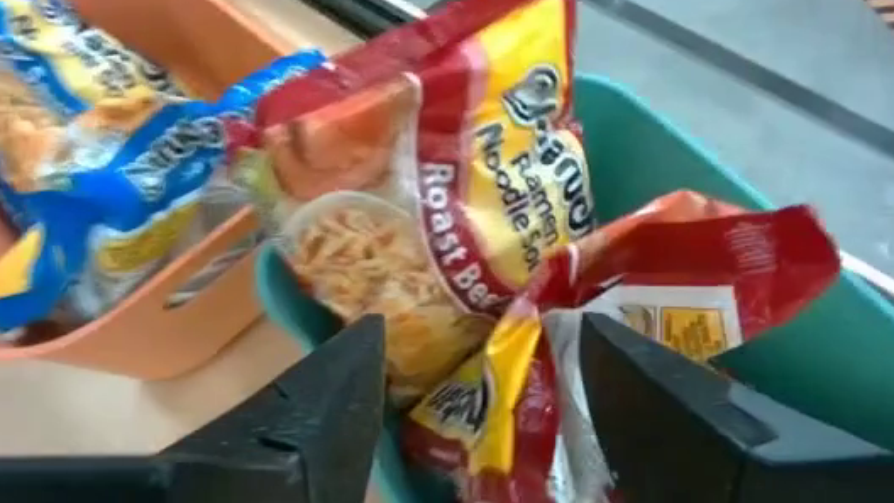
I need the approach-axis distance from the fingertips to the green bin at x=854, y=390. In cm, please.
2.8 centimeters
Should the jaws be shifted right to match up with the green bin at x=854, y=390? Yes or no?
Yes
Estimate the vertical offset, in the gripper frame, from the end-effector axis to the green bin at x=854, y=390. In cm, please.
3.1 centimeters down
